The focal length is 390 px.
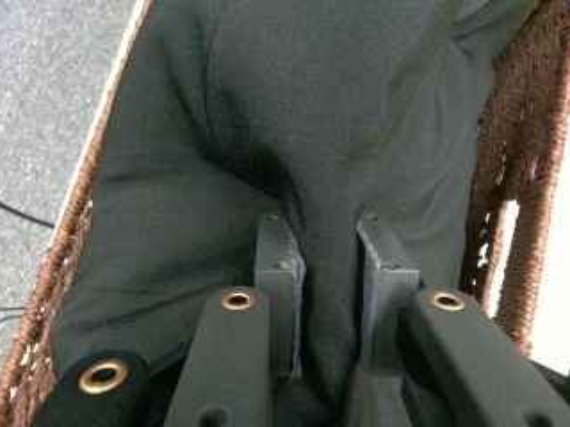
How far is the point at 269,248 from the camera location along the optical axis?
0.268ft

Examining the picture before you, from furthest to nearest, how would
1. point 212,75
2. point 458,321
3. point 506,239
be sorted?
point 506,239
point 212,75
point 458,321

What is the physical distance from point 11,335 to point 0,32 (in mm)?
932

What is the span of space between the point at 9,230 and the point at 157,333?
1.235m

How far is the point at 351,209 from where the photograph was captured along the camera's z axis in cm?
8.2

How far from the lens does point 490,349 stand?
0.059 m

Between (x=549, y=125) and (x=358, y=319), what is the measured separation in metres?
0.190

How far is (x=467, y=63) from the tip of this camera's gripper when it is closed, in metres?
0.118

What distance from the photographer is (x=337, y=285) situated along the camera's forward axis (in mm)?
80

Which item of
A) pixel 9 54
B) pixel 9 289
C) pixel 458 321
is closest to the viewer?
pixel 458 321

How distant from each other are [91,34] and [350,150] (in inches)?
53.18

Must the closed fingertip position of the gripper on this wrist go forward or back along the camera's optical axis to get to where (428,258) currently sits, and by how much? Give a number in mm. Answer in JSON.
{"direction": "forward", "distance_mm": 41}

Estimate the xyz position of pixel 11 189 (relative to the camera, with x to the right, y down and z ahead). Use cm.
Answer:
(-78.5, -6.9, 110.2)

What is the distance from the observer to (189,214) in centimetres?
10.3

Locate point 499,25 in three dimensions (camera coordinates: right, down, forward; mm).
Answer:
(97, -85, 174)

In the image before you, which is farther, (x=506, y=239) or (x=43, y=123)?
(x=43, y=123)

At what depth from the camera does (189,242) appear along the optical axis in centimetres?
10.0

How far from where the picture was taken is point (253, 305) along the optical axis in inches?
2.78

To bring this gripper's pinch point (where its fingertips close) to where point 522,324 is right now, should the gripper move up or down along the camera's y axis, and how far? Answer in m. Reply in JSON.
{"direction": "down", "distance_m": 0.047}

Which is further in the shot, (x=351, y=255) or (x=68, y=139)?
(x=68, y=139)

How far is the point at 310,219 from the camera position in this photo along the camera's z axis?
0.266 feet

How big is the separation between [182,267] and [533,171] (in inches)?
7.77

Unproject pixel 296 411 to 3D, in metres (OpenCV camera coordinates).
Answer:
(0.002, 0.042, 0.081)

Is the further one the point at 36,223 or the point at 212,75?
the point at 36,223

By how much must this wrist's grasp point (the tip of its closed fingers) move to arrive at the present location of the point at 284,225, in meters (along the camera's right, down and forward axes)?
(-0.010, -0.005, -0.022)

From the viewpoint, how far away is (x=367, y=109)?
81 mm
